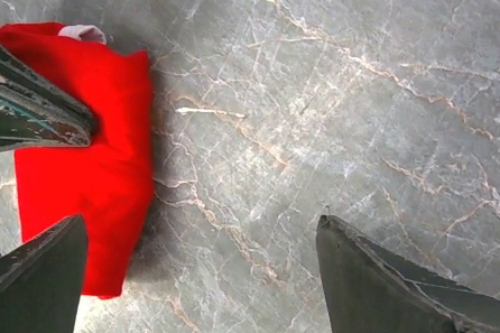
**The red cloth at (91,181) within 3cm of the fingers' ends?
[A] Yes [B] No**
[B] No

